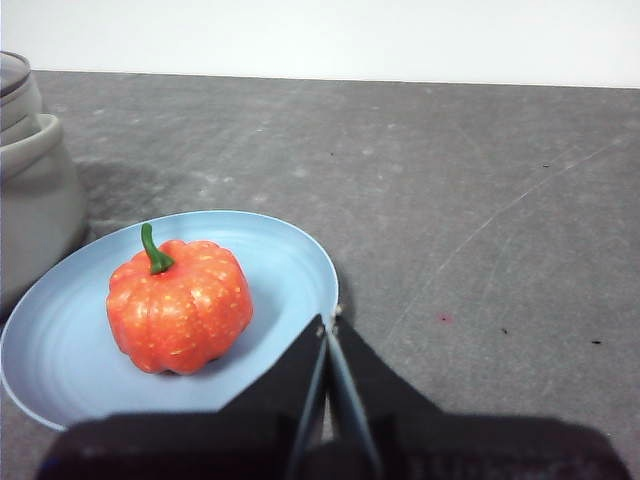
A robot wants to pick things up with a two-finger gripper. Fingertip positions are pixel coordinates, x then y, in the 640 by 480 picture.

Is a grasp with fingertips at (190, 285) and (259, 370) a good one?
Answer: No

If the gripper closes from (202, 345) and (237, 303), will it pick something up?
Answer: No

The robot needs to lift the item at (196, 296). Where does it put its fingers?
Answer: [[92, 318], [253, 267]]

